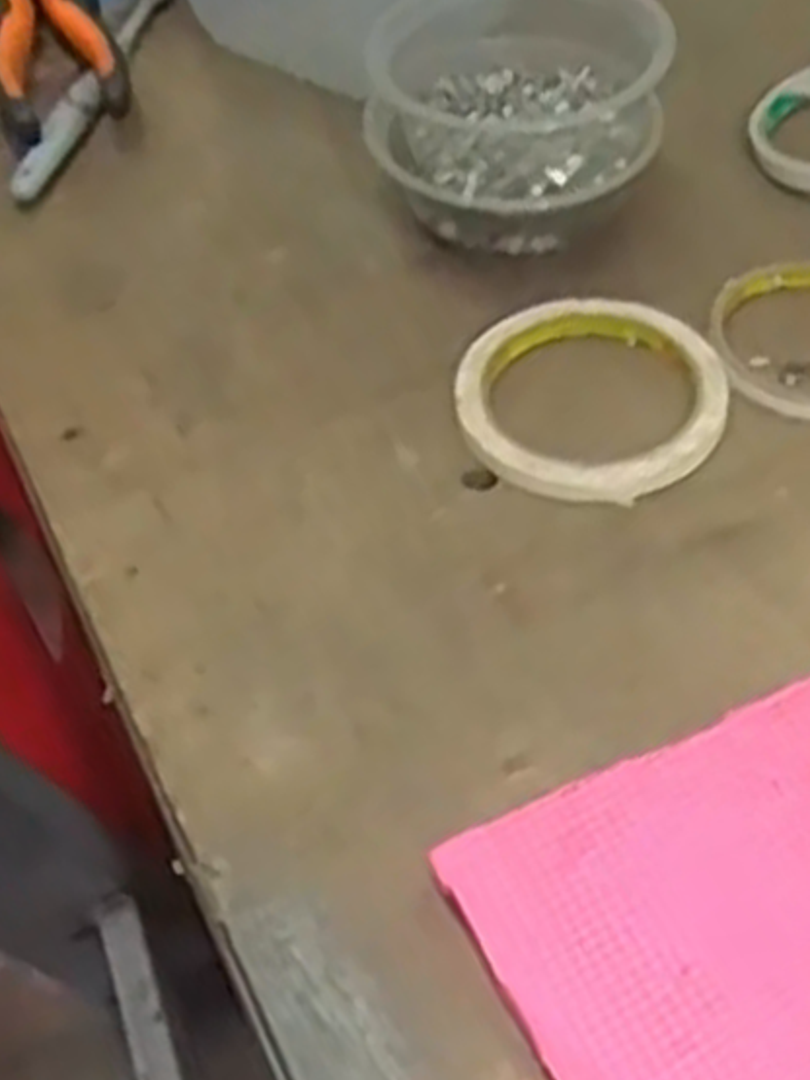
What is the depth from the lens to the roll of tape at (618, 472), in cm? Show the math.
Edge pixels: (453, 400), (729, 400)
Real span across the line of sight: about 10.1 cm
Span in the image = 729 - 453 = 276 px
Focal length: about 1540 px
Depth = focal length * real span / span in the image = 1540 * 10.1 / 276 = 56.4 cm
